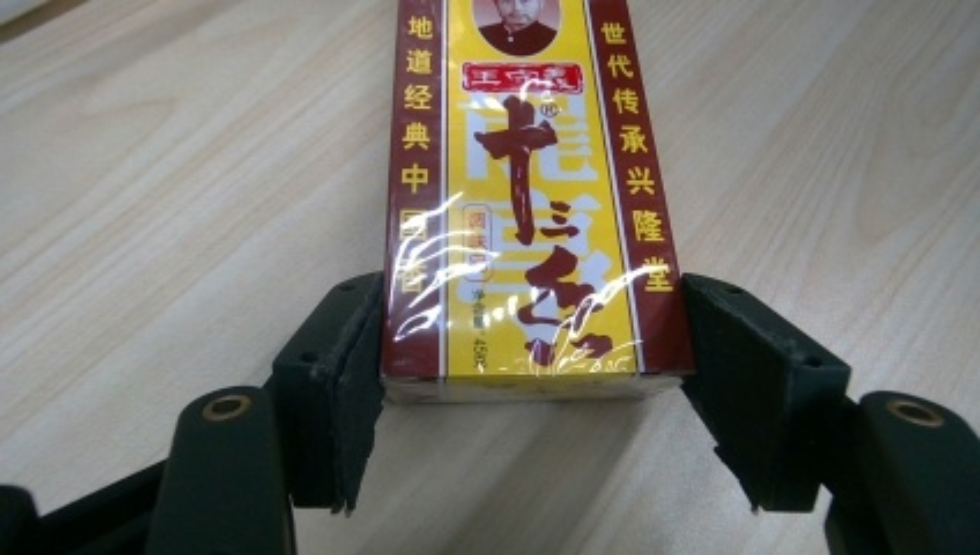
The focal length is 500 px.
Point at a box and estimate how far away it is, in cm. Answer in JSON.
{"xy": [535, 306], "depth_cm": 8.2}
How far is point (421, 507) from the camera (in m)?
0.104
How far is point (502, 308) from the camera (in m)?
0.081
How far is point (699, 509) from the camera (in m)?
0.107
